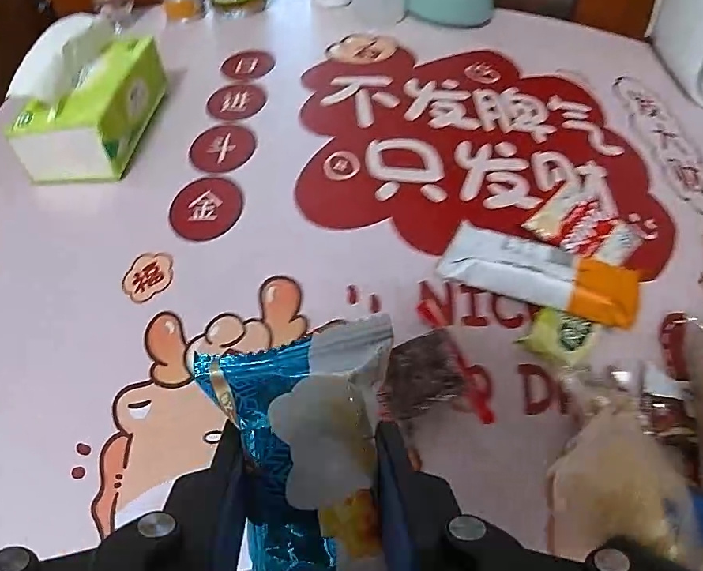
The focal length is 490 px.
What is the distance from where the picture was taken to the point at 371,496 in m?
0.101

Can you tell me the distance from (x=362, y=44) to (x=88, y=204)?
32.5 centimetres

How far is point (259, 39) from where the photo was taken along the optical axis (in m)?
0.483

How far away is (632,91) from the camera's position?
472 millimetres

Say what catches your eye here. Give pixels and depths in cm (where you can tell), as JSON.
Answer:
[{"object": "clear pouch", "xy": [332, 433]}, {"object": "green tissue box", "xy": [87, 109], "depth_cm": 30.8}]

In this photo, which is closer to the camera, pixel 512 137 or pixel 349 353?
pixel 349 353

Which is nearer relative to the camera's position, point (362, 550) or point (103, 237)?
point (362, 550)

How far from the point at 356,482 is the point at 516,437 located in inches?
7.11

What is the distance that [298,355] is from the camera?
0.111 metres

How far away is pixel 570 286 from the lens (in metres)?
0.269

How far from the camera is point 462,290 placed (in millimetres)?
305

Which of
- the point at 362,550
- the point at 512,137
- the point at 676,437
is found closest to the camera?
the point at 362,550

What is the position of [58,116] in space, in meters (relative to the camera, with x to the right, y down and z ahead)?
(-0.217, -0.132, 0.303)

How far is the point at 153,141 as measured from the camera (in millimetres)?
380

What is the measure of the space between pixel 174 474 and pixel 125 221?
0.193m

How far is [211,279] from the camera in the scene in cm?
30.2

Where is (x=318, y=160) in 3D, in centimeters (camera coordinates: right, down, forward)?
(-2.4, -9.7, 36.7)

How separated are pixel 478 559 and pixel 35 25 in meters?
1.892
